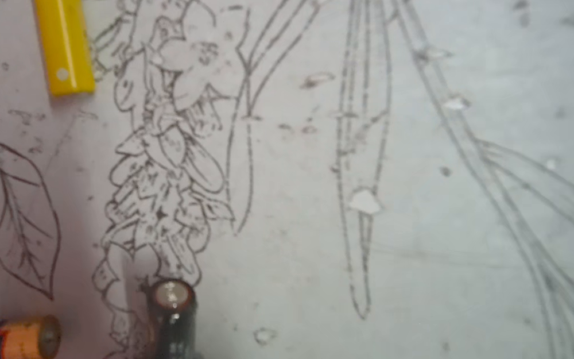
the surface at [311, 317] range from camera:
9.6 cm.
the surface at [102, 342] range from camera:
9.3 cm.
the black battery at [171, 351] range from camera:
8.9 cm.
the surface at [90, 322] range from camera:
9.2 cm.
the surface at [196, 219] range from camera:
9.0 cm.
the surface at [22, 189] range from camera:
8.5 cm.
